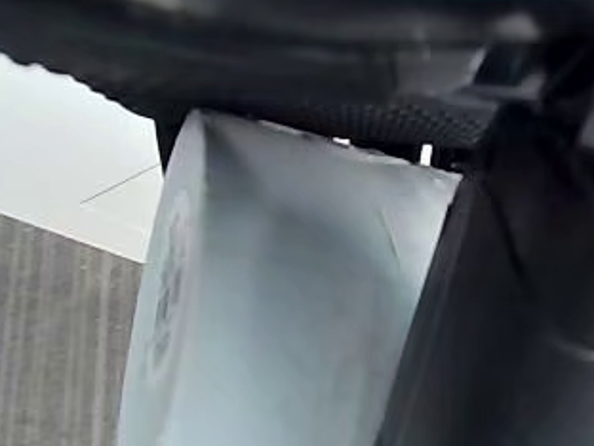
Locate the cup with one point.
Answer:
(265,344)

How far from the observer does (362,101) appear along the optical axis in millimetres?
62

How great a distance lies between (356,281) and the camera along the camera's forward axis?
81 millimetres

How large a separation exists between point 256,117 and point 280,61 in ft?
0.11

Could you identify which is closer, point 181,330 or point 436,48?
point 436,48

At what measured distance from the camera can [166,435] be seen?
0.252 feet

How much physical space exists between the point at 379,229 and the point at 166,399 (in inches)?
1.47

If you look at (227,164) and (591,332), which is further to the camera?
(227,164)

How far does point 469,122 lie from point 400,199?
0.02 meters

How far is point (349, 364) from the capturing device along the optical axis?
0.260ft

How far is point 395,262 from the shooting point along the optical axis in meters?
0.08

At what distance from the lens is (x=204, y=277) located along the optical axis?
0.08 metres

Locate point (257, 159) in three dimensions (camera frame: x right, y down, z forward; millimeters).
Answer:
(-5, -9, 85)

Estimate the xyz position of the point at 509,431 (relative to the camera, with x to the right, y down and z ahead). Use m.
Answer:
(0.020, 0.020, 0.052)

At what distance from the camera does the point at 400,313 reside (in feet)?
0.26

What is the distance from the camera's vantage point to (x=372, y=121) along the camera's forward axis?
0.269 ft
